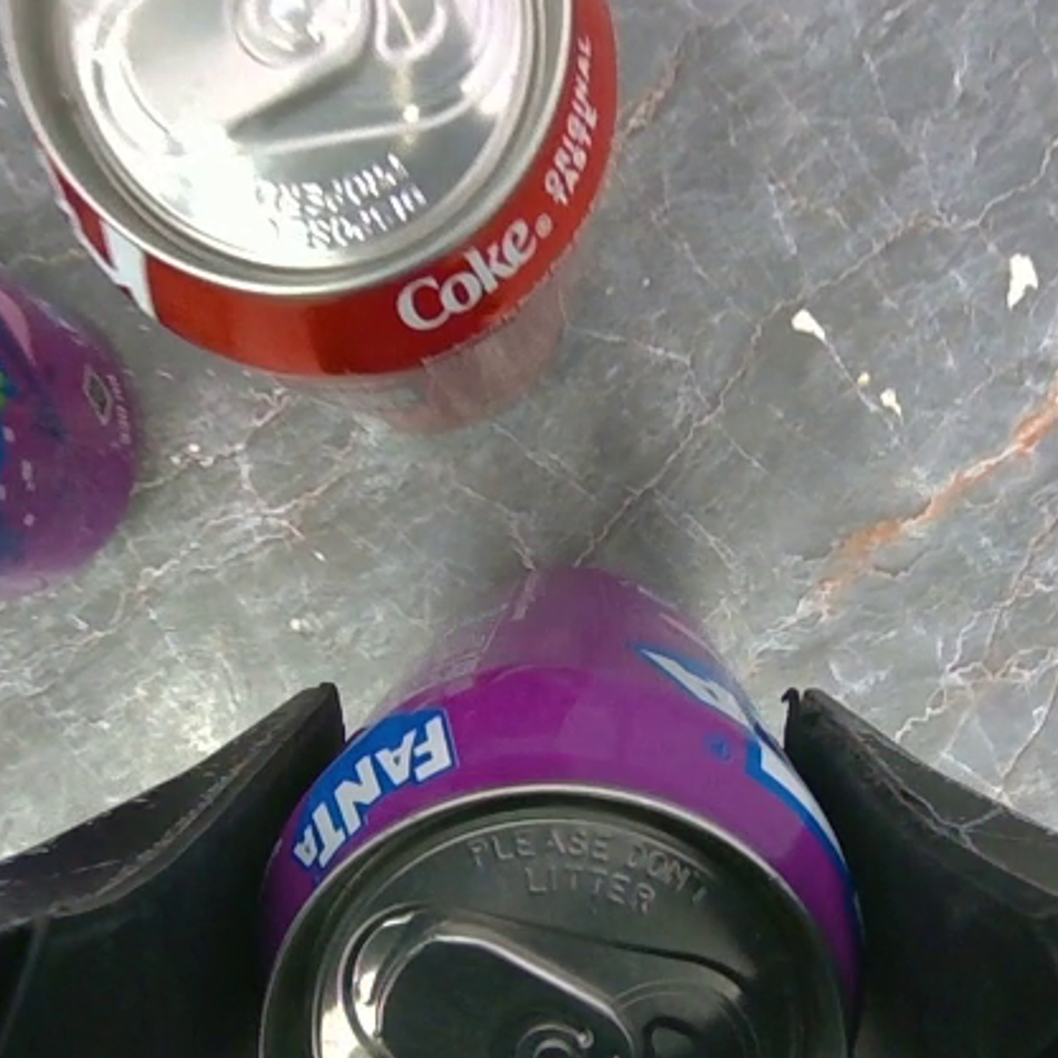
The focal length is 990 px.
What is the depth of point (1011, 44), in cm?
20.6
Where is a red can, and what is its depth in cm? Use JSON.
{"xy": [341, 191], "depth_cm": 9.7}
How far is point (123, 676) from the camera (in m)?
0.212
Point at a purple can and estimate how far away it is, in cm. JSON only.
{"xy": [561, 912], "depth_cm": 8.6}
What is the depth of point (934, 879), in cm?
9.1
